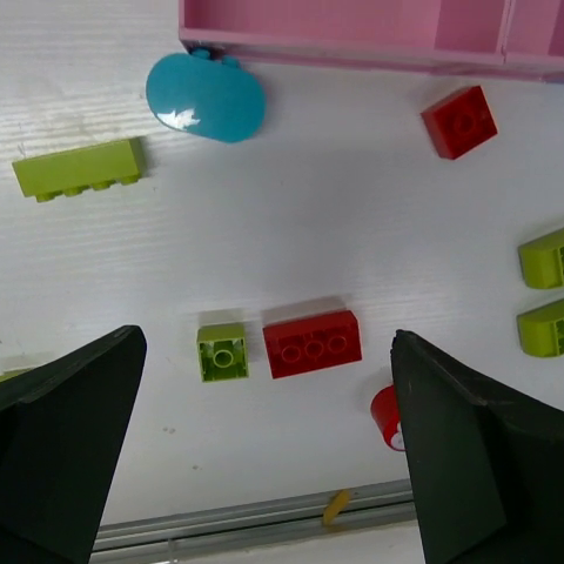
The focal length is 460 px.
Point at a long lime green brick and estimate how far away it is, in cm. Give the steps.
Position in the image: (79, 168)
Edges: (19, 183), (146, 157)
Span in pixels = sqrt((146 - 19)^2 + (183 - 157)^2) = 130 px
True span: about 7.1 cm
Distance = focal length * true span / span in pixels = 460 * 7.1 / 130 = 25.1 cm
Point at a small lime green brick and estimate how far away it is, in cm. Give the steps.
Position in the image: (222, 351)
Edges: (219, 325), (225, 379)
Span in pixels = sqrt((225 - 219)^2 + (379 - 325)^2) = 54 px
True span: about 3.7 cm
Distance = focal length * true span / span in pixels = 460 * 3.7 / 54 = 31.5 cm
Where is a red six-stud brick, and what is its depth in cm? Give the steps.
Position in the image: (311, 343)
Edges: (267, 353), (359, 333)
Span in pixels = sqrt((359 - 267)^2 + (353 - 333)^2) = 94 px
True span: about 6.4 cm
Distance = focal length * true span / span in pixels = 460 * 6.4 / 94 = 31.3 cm
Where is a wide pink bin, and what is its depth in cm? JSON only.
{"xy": [351, 24], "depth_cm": 26.6}
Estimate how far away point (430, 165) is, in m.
0.302
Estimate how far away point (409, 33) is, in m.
0.271
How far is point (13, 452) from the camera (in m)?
0.079
